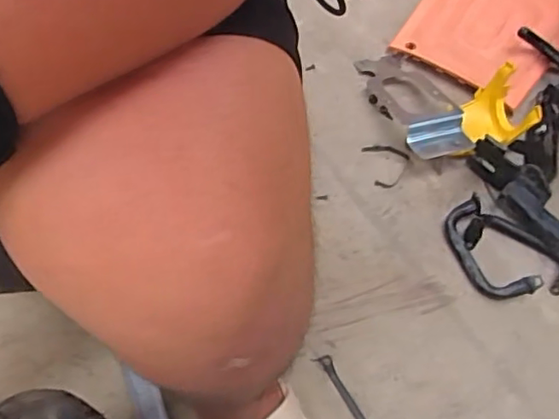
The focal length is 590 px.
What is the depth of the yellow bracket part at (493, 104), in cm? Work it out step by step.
Edges: (511, 62), (473, 144)
Actual size ≈ 13.7 cm
Size in the image = √((511 − 473)² + (144 − 62)²) = 90 px
Depth = focal length × actual size / size in the image = 590 × 13.7 / 90 = 89.8 cm
